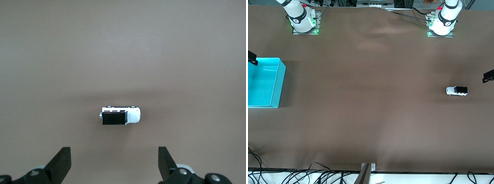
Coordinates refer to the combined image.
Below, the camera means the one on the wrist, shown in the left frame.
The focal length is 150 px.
How close are the fingertips to the toy @ <121, 116>, distance-wise? -> ~29 cm
